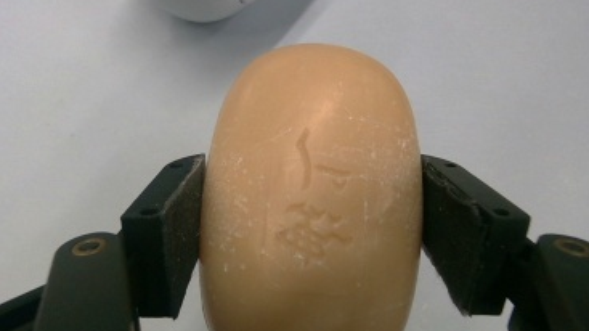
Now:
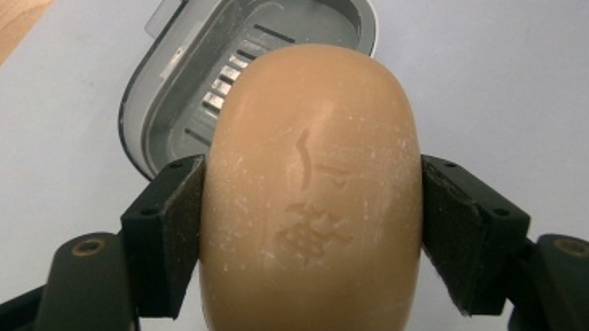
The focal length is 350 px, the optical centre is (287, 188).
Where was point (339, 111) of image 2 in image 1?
moved
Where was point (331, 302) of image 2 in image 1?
moved
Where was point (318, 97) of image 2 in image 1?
moved
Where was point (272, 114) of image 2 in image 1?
moved
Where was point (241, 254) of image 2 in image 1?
moved
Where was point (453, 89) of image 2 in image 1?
out of view
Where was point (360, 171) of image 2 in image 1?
moved
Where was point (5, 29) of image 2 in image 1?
out of view
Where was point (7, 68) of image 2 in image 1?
out of view
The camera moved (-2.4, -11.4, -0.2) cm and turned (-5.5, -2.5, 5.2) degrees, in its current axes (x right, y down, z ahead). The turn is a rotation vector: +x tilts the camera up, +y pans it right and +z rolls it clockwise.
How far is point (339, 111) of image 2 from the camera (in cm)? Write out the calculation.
Same point in image 1: it moved, so can't triangulate
Estimated depth ≈ 8.0 cm
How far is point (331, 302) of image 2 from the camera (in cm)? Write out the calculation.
Same point in image 1: it moved, so can't triangulate
Estimated depth ≈ 7.5 cm
